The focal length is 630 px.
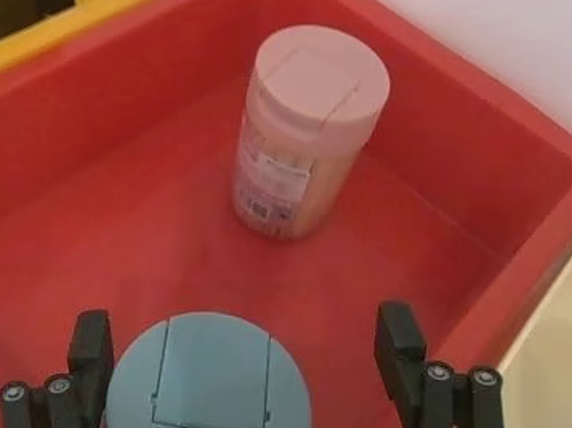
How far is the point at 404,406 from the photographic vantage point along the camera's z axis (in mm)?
158

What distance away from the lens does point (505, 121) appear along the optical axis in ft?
0.851

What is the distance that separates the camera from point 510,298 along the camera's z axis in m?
0.201

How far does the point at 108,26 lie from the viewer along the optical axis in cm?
23.5

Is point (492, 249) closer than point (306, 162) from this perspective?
No

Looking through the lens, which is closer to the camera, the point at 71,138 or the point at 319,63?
the point at 319,63

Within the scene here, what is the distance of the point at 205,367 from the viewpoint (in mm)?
154

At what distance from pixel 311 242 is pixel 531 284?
0.325ft

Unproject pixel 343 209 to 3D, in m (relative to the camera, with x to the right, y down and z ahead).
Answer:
(0.026, -0.002, 0.293)

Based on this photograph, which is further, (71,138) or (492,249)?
(492,249)

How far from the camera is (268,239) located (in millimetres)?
275

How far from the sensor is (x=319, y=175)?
0.785 ft

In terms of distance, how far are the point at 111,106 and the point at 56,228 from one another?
0.185 feet

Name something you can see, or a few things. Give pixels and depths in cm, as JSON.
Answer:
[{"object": "pink-lidded jar", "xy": [305, 132], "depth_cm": 21.9}, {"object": "blue-lidded jar", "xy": [207, 391], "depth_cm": 15.0}]

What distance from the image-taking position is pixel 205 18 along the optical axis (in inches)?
10.67

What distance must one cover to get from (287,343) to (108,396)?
106 millimetres

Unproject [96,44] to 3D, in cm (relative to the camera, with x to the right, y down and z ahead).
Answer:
(-7.1, -6.4, 22.9)

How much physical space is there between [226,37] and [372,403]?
0.173 meters
